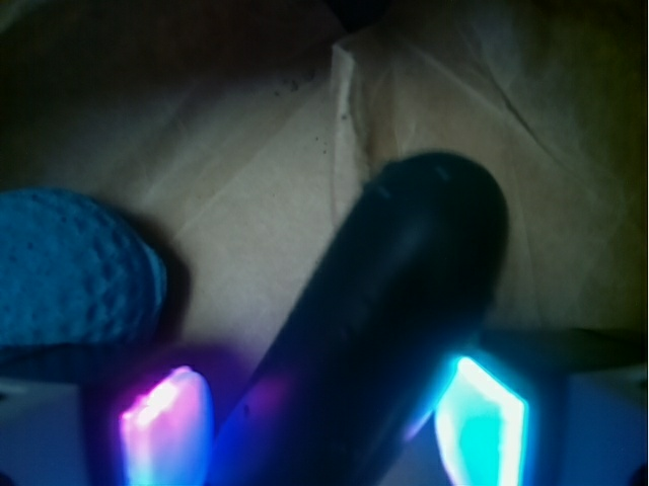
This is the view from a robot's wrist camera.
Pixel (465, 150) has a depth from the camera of 74 millimetres.
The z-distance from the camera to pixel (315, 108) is 79 millimetres.
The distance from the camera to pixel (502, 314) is 70 millimetres.
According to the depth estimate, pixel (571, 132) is 71 millimetres from the camera.
